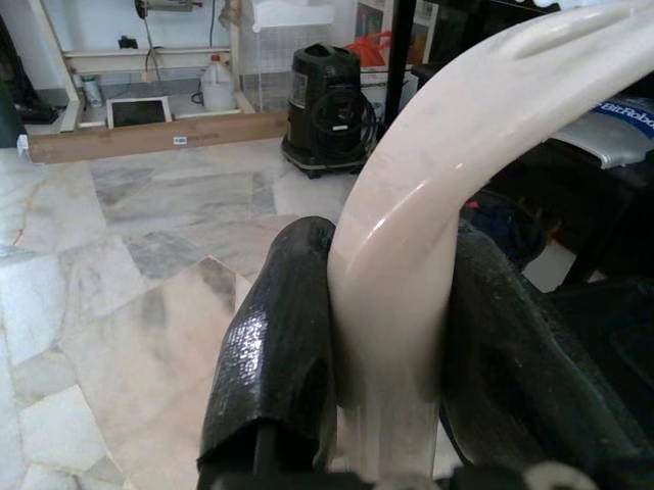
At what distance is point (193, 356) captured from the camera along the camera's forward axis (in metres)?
0.896

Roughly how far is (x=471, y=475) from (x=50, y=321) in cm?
110.6

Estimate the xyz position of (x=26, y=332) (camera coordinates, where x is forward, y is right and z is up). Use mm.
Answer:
(925, -680, -211)

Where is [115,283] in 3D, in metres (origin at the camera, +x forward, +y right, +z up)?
(1.051, -0.543, -0.114)

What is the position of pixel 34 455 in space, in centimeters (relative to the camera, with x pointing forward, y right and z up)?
(73.3, -52.2, -38.6)

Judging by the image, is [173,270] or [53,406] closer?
[53,406]

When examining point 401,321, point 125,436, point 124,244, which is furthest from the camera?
point 124,244

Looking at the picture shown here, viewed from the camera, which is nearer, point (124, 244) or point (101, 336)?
point (101, 336)

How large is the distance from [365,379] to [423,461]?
0.096 ft

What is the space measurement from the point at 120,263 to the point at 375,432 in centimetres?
117.8

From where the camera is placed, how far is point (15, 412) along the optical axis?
0.789 m

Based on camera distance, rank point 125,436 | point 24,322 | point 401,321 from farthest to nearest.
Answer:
point 24,322 > point 125,436 > point 401,321

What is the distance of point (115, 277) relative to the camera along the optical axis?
1070mm

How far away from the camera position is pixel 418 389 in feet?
0.233

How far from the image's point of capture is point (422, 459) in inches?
3.32

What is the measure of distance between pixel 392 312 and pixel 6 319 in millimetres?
1176

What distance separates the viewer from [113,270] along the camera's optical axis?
1.090 meters

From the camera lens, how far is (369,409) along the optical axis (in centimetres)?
7.5

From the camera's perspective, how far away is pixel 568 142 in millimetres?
798

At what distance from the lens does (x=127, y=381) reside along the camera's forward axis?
2.777 feet

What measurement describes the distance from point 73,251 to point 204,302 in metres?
0.438

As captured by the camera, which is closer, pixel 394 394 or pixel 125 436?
pixel 394 394

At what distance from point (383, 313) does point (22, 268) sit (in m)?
1.300
